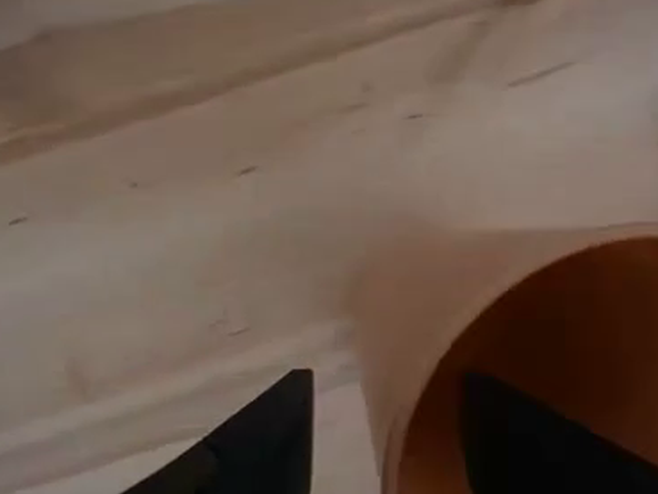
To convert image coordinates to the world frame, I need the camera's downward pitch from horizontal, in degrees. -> 82
